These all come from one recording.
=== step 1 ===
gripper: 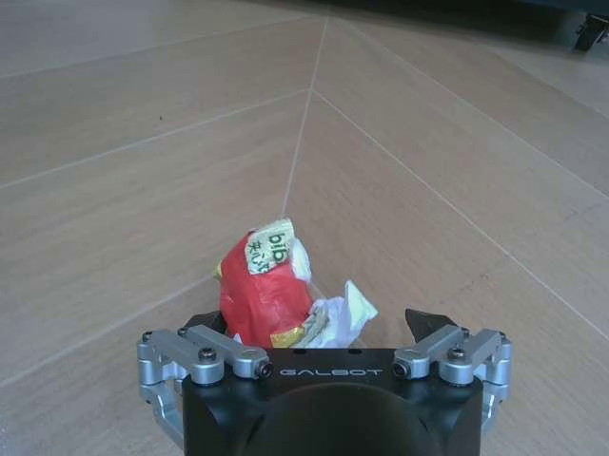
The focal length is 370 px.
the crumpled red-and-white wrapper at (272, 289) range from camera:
16.6 cm
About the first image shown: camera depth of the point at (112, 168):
27.9 cm
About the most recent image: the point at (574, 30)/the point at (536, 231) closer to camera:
the point at (536, 231)
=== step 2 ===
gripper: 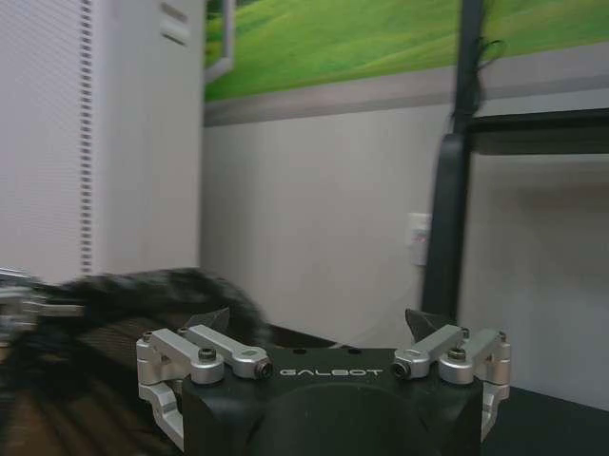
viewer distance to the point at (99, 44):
70.5 cm
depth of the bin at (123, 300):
32.1 cm
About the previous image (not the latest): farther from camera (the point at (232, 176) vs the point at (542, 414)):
the point at (232, 176)
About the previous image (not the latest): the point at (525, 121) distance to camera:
39.0 cm
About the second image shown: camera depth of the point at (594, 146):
61.1 cm
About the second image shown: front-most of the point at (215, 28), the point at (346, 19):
the point at (346, 19)
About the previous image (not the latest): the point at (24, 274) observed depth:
22.0 cm
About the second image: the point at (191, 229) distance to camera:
94.2 cm
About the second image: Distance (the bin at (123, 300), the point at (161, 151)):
59.3 cm
